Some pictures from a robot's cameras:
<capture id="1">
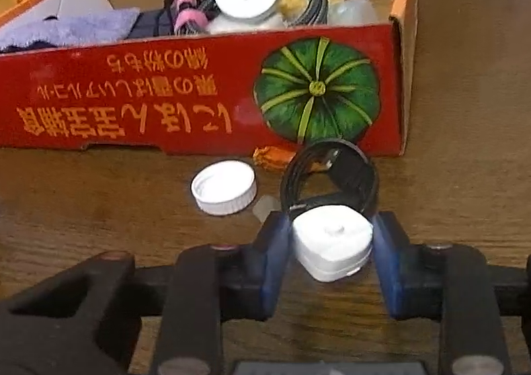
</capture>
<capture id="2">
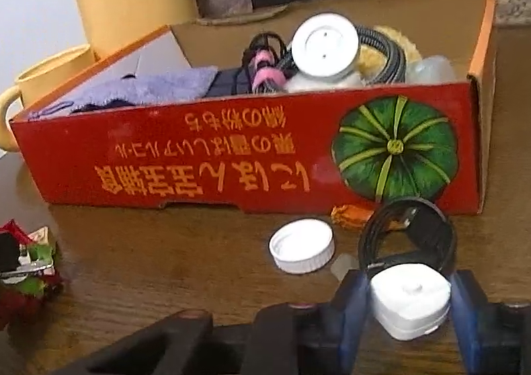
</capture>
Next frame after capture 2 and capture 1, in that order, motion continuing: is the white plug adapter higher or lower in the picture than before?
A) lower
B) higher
B)
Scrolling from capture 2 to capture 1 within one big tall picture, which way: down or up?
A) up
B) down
B)
